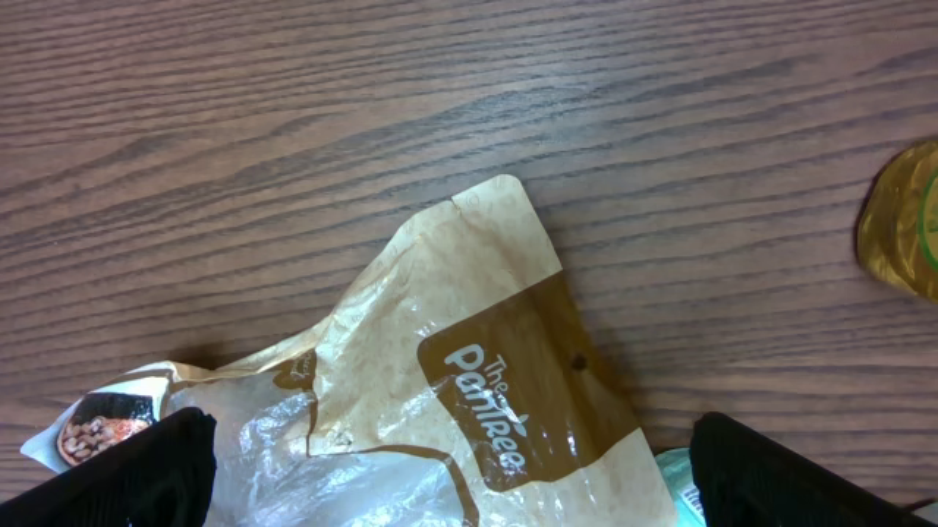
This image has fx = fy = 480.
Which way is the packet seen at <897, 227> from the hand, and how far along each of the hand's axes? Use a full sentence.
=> In the end effector's own frame, reaching the packet seen at <897, 227> takes a move of 15.3 centimetres to the right, 1.3 centimetres up and 8.6 centimetres forward.
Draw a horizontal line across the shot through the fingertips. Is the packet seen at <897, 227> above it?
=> Yes.
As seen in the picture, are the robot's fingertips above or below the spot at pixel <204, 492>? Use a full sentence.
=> In the picture, the robot's fingertips are above the spot at pixel <204, 492>.
